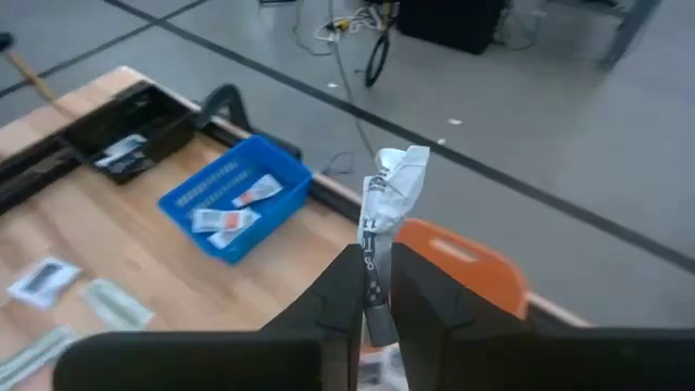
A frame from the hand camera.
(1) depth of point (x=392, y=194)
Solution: It's 0.10 m away.
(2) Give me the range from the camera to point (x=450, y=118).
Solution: Roughly 1.83 m from the viewpoint.
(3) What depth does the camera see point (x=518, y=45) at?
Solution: The camera is 2.24 m from point (x=518, y=45).
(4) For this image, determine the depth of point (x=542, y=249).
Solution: Roughly 1.36 m.
